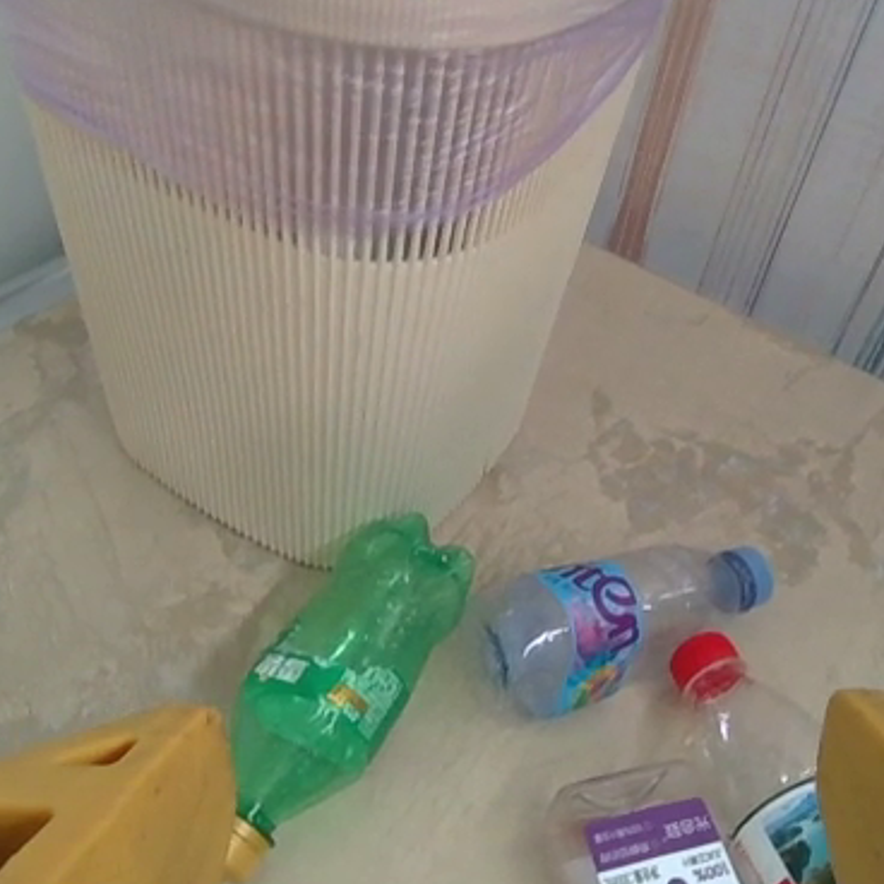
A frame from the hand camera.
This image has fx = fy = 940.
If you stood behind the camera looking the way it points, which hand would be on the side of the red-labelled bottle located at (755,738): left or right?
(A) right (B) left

(A)

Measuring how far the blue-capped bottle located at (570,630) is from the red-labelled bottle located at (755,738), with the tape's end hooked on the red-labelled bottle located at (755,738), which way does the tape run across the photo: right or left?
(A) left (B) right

(A)

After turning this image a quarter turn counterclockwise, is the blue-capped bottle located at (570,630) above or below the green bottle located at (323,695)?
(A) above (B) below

(A)

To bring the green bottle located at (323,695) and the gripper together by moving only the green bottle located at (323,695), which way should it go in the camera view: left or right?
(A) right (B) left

(A)

